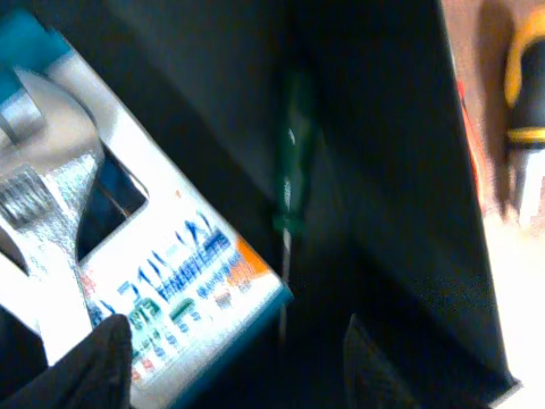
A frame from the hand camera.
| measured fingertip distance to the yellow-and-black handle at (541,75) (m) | 0.213 |
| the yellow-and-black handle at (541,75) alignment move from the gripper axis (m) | right: 0.156, up: 0.049 |
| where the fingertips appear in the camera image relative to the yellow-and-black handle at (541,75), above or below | below |
